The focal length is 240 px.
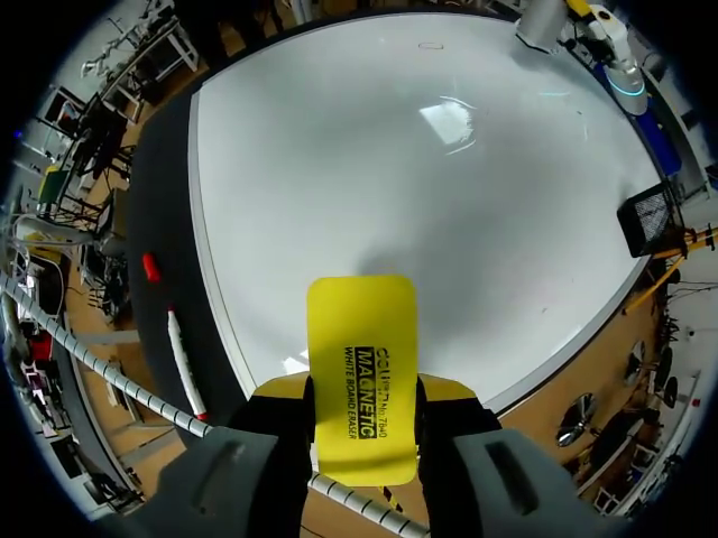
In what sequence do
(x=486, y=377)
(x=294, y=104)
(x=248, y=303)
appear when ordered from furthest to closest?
(x=294, y=104)
(x=248, y=303)
(x=486, y=377)

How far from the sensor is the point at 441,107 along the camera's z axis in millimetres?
195

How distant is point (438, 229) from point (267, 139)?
19.5 centimetres

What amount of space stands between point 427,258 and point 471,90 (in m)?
0.223

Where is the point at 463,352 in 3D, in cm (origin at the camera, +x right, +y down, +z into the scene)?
(7.9, 6.2, 17.0)

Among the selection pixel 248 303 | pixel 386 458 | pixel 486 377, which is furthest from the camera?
pixel 248 303

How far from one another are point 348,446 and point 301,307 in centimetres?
11.9

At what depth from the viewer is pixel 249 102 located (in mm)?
217

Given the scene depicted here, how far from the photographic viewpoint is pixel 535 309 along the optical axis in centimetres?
16.9

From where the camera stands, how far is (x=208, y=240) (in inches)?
7.76

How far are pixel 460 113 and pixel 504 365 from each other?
0.251 meters

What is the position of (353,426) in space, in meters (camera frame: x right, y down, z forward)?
(-0.005, 0.065, 0.086)

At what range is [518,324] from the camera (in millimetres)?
169

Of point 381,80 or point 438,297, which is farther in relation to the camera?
point 381,80

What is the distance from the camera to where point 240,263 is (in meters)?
0.191

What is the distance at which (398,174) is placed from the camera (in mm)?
189

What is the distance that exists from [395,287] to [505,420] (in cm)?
20.1

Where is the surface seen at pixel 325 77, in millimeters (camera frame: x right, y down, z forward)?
(-48, -240, 211)

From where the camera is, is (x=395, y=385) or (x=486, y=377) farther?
(x=486, y=377)

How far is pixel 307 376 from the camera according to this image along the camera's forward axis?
9.2 centimetres

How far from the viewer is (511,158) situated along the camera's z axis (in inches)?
7.25

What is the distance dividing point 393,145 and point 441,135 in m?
0.051

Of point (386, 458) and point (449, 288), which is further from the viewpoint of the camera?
point (449, 288)
